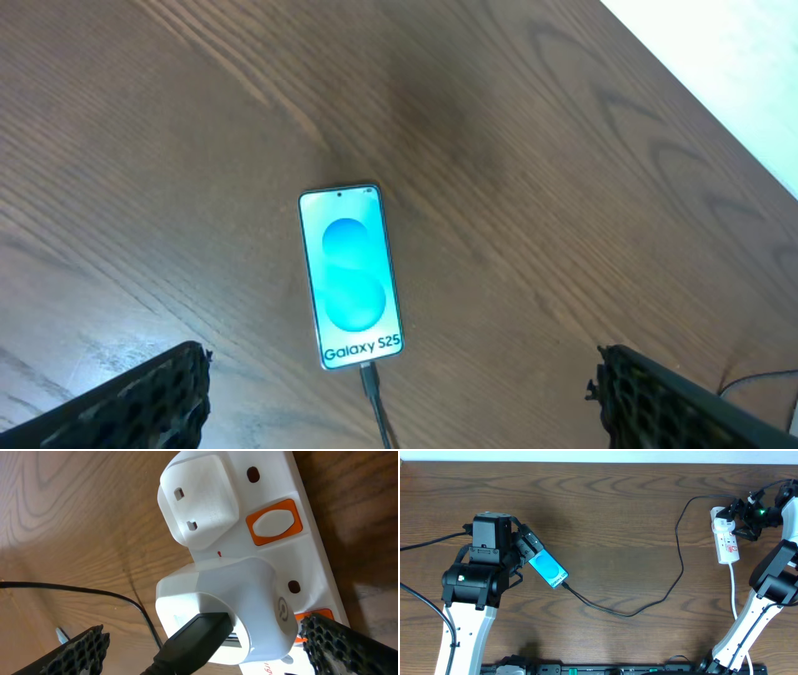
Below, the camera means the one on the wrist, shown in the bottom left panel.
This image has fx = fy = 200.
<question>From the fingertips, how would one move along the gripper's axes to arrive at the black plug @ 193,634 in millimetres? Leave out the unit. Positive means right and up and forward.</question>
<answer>(-1, 19, -19)</answer>
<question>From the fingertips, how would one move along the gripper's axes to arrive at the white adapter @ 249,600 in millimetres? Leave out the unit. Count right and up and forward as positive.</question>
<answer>(19, 27, -10)</answer>
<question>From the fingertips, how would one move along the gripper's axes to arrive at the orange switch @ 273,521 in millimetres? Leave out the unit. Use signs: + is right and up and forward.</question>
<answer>(34, 51, 17)</answer>
